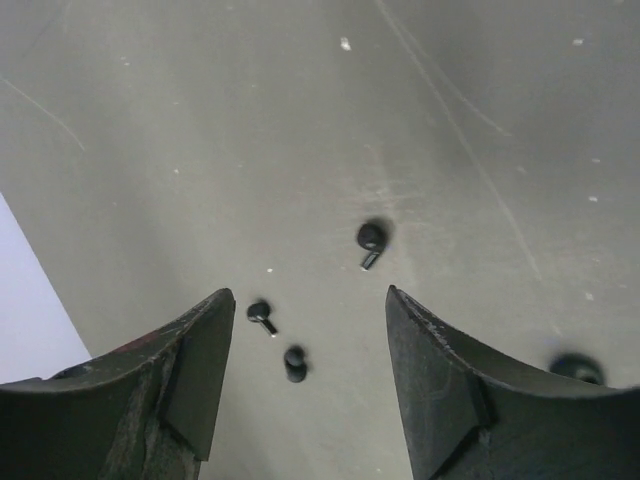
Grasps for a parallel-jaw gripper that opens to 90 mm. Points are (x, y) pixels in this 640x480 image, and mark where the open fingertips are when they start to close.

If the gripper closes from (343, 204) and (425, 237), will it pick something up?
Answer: No

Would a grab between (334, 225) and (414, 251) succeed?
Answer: Yes

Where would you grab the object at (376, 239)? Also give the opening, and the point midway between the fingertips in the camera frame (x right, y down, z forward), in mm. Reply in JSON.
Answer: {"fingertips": [[351, 236], [396, 241]], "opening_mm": 29, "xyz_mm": [31, -3, 231]}

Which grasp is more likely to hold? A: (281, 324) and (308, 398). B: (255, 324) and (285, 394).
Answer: A

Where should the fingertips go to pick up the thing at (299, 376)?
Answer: [[276, 337], [319, 389]]

